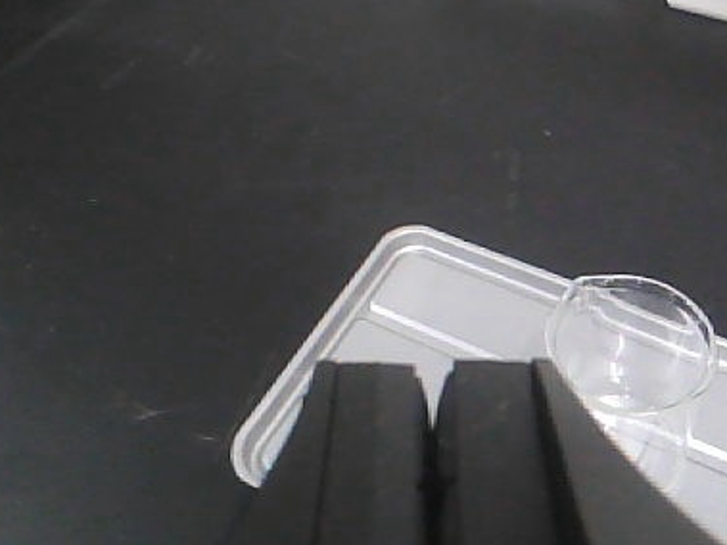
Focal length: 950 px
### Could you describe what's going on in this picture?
A dark gripper reaches in from the bottom of the view over a pale, shallow tray with raised ridges. A clear, see-through bowl or cup sits at the tray's right side. Everything rests on a dark surface with a few light scuffs, and the corner of something white peeks in at the top right.

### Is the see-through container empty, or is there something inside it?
It looks empty.

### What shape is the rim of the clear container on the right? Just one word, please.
Round

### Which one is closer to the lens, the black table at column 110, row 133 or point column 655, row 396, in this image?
Point column 655, row 396

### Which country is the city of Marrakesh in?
Marrakesh is in Morocco.

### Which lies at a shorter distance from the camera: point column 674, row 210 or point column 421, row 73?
Point column 674, row 210

